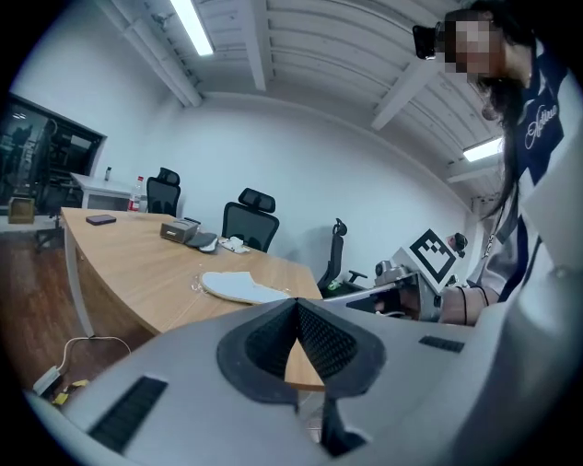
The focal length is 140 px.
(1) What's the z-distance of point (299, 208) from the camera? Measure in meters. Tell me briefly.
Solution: Along the camera's viewing axis, point (299, 208) is 1.772 m out.
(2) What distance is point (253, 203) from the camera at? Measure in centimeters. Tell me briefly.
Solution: From the viewpoint of this photo, point (253, 203) is 132.1 cm away.
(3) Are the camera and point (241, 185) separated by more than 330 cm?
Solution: no
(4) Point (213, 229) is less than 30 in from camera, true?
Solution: no
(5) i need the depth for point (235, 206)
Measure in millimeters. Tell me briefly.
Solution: The distance from the camera to point (235, 206) is 1232 mm.
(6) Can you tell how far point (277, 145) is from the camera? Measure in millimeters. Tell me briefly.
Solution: The estimated depth of point (277, 145) from the camera is 1699 mm.
